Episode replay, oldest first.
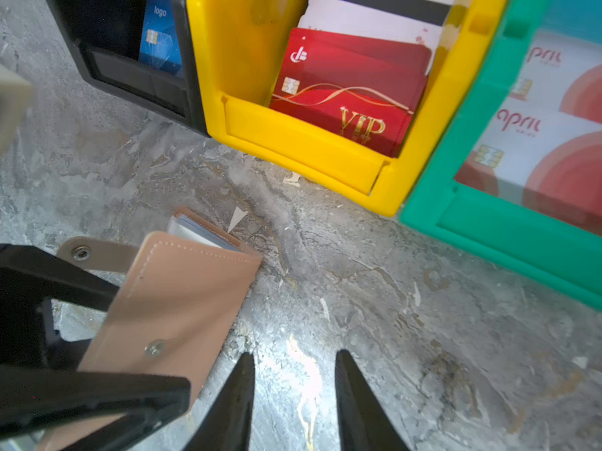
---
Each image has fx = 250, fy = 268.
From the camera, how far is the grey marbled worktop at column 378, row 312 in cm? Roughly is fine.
16 cm
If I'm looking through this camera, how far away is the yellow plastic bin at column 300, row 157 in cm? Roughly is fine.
14 cm
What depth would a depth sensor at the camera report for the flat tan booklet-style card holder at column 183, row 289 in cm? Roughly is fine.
12 cm
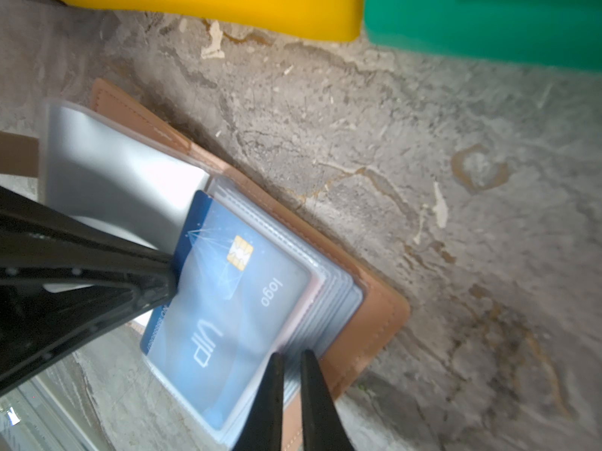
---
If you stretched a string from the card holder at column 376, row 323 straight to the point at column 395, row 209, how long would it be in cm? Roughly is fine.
4 cm
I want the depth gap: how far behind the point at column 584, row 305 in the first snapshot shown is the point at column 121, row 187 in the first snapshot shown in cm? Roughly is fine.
7 cm
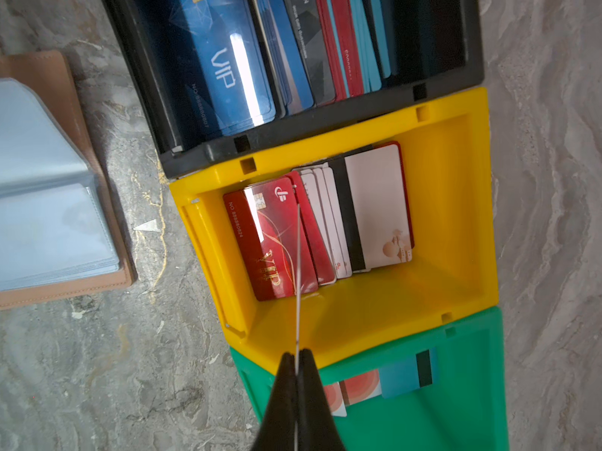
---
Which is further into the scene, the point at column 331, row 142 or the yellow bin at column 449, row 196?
the yellow bin at column 449, row 196
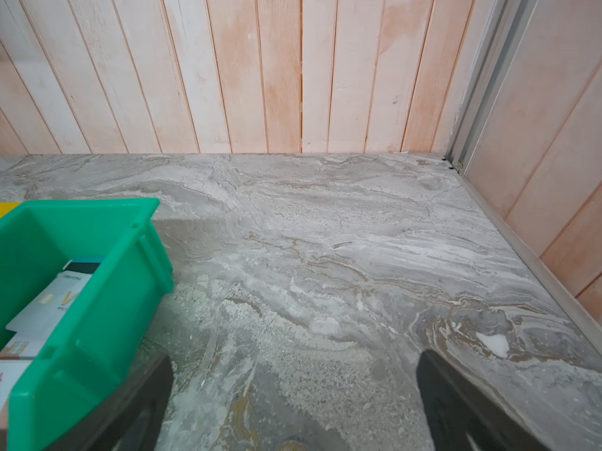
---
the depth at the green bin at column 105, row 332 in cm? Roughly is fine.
16 cm
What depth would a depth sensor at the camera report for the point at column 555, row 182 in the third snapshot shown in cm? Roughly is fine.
24 cm
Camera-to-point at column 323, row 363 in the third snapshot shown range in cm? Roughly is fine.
15 cm
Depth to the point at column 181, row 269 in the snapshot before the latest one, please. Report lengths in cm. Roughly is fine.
21 cm
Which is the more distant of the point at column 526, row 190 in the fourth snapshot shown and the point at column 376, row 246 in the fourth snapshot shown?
the point at column 526, row 190 in the fourth snapshot shown
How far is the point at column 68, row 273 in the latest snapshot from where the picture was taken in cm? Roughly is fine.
23 cm
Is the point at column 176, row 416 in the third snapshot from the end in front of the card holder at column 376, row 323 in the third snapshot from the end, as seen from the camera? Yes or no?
no
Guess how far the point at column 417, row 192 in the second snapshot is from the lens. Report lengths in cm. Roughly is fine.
8 cm
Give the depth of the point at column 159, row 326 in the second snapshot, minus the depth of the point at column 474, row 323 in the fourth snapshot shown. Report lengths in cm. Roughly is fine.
-11 cm
